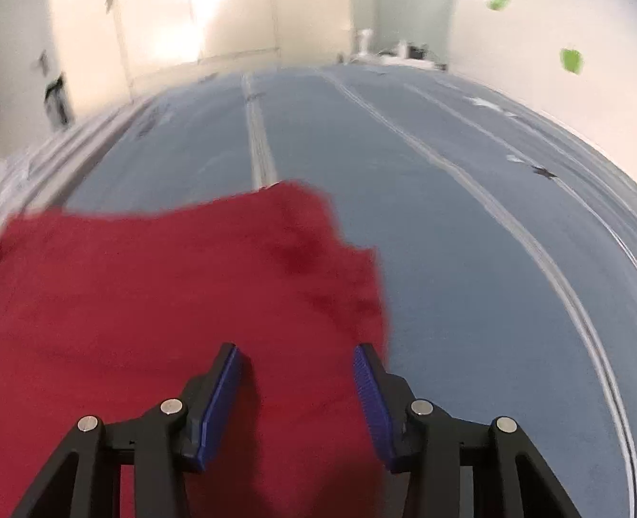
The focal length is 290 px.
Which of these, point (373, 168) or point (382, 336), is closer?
point (382, 336)

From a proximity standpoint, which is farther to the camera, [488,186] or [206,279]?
[488,186]

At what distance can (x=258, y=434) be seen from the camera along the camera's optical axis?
0.094 meters

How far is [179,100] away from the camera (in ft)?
1.753

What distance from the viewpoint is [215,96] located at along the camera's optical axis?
507 millimetres

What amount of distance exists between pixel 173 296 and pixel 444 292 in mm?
145

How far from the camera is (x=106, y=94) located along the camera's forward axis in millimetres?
1056

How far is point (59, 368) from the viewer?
10.1 centimetres

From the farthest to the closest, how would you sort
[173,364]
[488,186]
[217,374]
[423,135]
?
1. [423,135]
2. [488,186]
3. [173,364]
4. [217,374]

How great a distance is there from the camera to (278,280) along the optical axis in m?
0.146

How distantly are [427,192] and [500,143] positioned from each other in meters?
0.226

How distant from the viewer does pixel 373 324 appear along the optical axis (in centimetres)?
13.1

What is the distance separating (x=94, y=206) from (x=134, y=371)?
0.703ft

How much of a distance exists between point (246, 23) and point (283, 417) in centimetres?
158.4

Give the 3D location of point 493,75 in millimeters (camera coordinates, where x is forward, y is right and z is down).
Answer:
(712, 598, -619)

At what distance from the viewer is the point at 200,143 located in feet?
1.024

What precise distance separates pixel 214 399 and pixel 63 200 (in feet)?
1.130

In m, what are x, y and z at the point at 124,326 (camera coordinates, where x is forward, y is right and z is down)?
(0.124, -0.099, 0.034)

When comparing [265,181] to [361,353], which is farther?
[265,181]

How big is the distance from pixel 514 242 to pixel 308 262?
0.152 meters

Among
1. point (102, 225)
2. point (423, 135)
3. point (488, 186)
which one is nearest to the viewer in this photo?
point (102, 225)

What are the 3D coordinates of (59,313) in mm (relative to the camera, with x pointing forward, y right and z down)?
(126, -158, 32)

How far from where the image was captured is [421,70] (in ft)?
2.638
